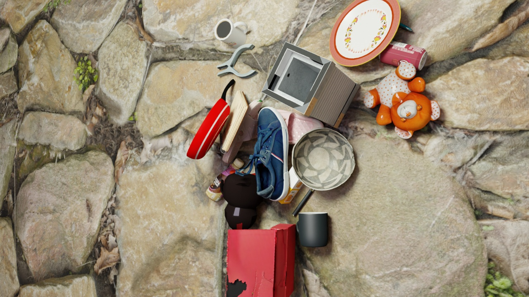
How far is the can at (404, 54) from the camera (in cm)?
102.9
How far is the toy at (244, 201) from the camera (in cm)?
119.7
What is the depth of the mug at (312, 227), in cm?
111.5
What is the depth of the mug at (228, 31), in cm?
130.6
